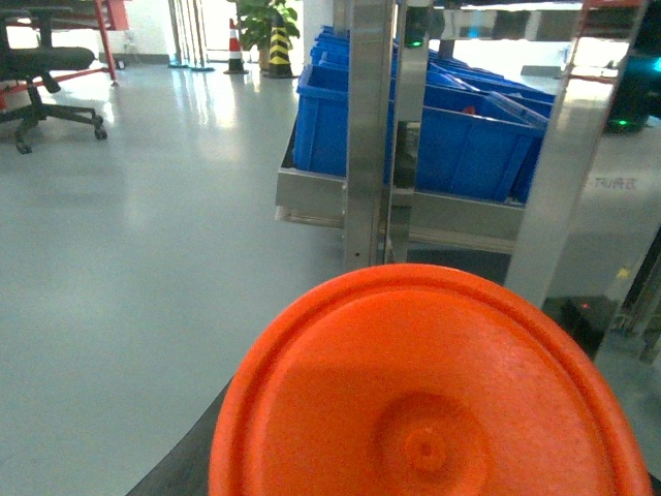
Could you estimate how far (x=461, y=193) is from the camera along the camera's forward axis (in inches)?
34.25

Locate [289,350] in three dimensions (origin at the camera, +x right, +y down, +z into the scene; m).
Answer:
(-0.009, 0.018, 0.079)

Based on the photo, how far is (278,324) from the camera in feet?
0.261

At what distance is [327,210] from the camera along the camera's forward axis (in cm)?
82.8

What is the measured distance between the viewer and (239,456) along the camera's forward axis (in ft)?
0.241

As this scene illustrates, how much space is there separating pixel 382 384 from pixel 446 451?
0.016 metres

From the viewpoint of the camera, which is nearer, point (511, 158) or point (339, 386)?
point (339, 386)

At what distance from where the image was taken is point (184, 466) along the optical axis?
3.16 inches

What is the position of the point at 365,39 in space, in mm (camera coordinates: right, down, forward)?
(43, -335, 630)

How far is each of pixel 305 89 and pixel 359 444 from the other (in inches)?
30.43

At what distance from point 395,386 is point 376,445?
0.036 feet

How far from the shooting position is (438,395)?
78 millimetres

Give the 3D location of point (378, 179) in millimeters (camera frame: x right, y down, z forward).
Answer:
(74, -141, 739)

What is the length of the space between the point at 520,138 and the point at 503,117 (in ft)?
0.604

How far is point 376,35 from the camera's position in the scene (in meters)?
0.627

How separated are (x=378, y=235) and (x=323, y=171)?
6.68 inches

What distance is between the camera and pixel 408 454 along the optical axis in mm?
74

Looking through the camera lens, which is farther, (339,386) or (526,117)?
(526,117)

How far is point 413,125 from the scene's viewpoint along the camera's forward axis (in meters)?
0.643

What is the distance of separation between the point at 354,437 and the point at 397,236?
67.0cm

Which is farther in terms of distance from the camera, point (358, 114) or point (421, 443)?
point (358, 114)
